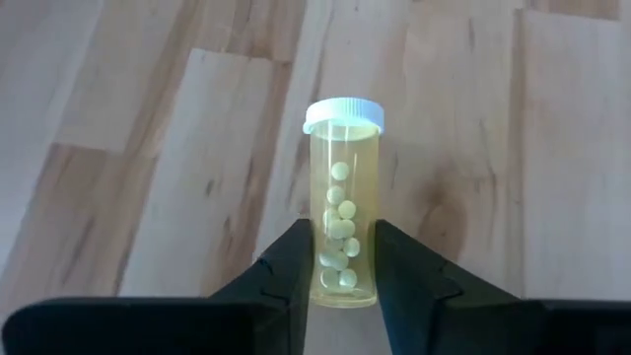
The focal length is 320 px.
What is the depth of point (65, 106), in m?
0.13
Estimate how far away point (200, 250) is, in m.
0.12
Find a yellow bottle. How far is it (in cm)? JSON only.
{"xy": [345, 118], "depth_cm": 9.4}
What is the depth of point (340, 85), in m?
0.13
